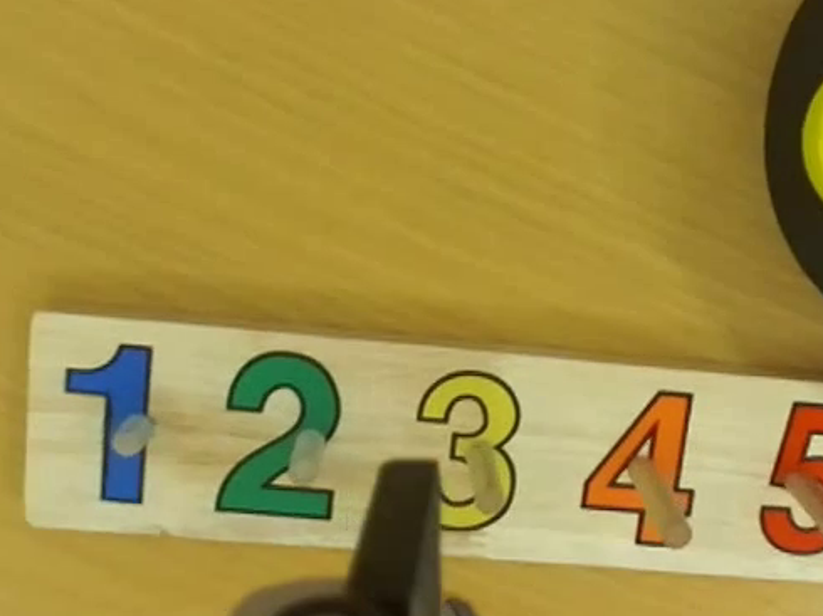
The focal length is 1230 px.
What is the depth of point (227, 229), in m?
0.297
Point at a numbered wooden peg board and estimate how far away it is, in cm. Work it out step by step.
Position in the image: (234, 390)
Opposite edges: (453, 553), (469, 350)
Apparent size = √((469 − 453)² + (553 − 350)²) = 204 px
Actual size ≈ 5.3 cm
Distance = focal length × actual size ÷ apparent size = 1230 × 5.3 ÷ 204 = 32.0 cm
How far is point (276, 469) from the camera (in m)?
0.303
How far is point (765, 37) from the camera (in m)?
0.298
